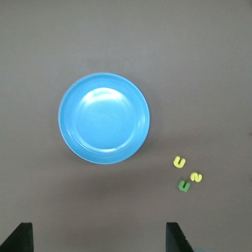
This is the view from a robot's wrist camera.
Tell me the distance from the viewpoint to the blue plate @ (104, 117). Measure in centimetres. 51.1 centimetres.
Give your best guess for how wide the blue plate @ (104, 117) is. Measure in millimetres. 198 millimetres.
